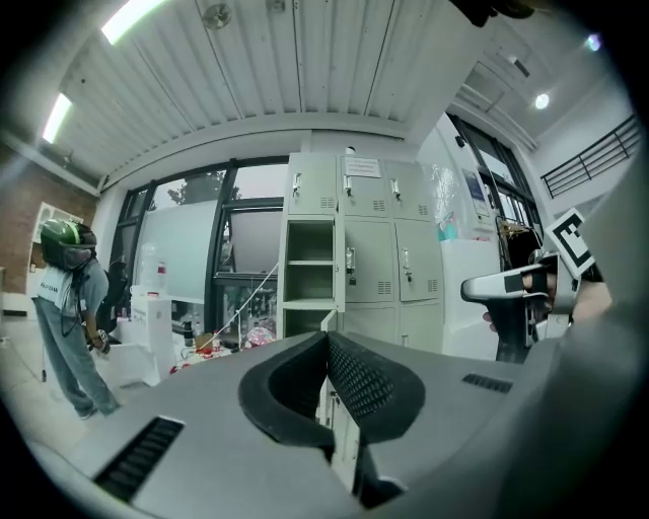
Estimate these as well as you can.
The depth of the surface at [209, 194] exceeds that of the surface at [256, 126] by 11.0 inches.
The depth of the surface at [259, 294] exceeds that of the surface at [384, 164] by 24.1 inches.
Looking through the camera, the surface at [346, 302] is about 29.5 inches away.
The surface at [348, 293] has a depth from the camera of 29.8 inches.
The surface at [406, 325] lies at roughly 29.1 inches from the camera.
